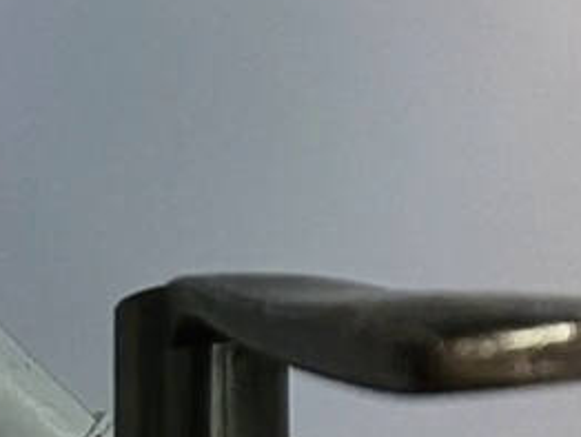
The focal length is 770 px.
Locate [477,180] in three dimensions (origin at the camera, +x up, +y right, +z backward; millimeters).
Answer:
(25, 129, -518)

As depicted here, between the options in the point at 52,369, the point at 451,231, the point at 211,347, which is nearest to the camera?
the point at 211,347

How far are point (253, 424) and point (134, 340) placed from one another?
0.047 feet

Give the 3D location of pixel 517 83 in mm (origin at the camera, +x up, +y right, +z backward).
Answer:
(95, 165, -530)

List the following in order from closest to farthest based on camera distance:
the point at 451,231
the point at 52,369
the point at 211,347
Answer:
1. the point at 211,347
2. the point at 52,369
3. the point at 451,231

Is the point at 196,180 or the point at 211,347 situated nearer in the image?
the point at 211,347

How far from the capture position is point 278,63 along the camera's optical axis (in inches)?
20.20

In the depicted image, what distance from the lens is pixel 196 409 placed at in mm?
71

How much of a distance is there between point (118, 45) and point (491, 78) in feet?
0.86

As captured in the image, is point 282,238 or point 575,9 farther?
point 575,9

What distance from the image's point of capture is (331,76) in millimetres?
516

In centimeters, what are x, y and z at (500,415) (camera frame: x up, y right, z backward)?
(-13.4, 14.4, -49.9)

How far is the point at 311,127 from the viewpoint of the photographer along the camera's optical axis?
51.0cm

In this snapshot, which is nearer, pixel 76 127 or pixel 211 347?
pixel 211 347

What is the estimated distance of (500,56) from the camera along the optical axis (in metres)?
0.53

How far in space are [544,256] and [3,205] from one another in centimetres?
37.1

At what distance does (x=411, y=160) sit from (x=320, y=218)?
74 millimetres

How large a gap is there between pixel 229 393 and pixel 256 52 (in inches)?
18.11

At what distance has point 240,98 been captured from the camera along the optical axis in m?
0.51

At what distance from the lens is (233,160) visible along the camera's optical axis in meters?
0.50

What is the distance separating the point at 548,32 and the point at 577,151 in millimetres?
91

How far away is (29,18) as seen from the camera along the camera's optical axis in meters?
0.50

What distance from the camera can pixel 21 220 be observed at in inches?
19.04
